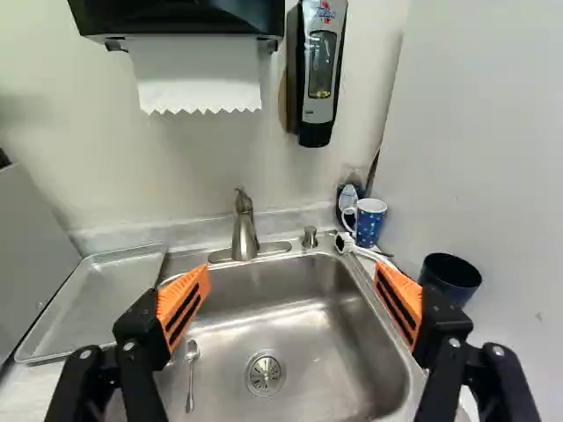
* **the point at [421, 199] range from camera:** 20 inches
* **nearer of the point at [462, 367] and the point at [339, 354]:** The point at [462, 367]
* **the point at [310, 232] z distance from camera:** 26 inches
* **range to the point at [123, 87]:** 18 inches
* **farther from viewpoint the point at [202, 95] vs the point at [291, 370]:** The point at [291, 370]
